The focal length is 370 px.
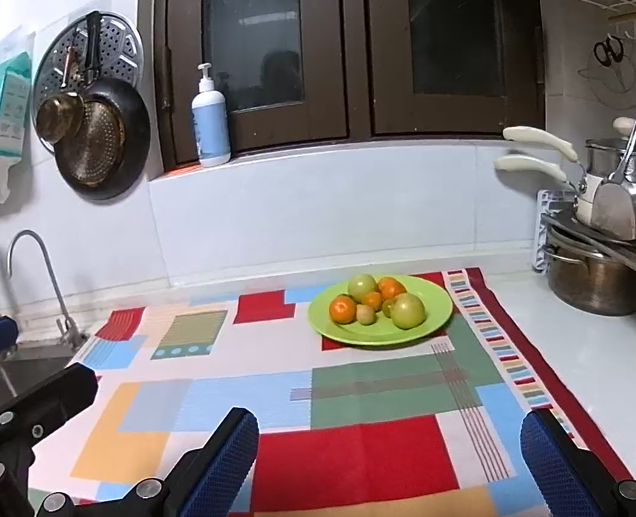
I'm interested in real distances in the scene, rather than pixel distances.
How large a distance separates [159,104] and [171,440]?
58.6 cm

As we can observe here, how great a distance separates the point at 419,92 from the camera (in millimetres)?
634

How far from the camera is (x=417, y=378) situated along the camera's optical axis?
0.41 m

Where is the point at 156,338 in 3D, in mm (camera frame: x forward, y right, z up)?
(595, -283, -127)

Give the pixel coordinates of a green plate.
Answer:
(433, 322)

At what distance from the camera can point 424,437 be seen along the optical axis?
0.33 metres

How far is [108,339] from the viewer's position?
61.0cm

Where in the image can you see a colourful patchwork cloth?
(359,459)

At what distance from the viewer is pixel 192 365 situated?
0.51 m

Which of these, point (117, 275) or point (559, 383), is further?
point (117, 275)

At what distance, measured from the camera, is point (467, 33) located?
0.59m

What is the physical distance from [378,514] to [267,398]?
0.20m

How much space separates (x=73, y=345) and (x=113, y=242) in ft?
0.73

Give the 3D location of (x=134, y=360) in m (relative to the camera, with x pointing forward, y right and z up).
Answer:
(0.537, -0.303, -0.151)

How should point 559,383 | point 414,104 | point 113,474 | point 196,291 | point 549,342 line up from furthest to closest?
point 196,291, point 414,104, point 549,342, point 559,383, point 113,474

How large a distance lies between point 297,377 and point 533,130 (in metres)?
0.52

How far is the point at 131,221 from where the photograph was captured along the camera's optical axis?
659mm

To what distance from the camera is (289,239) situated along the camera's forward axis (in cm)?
66.8

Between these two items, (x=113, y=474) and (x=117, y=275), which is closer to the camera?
(x=113, y=474)
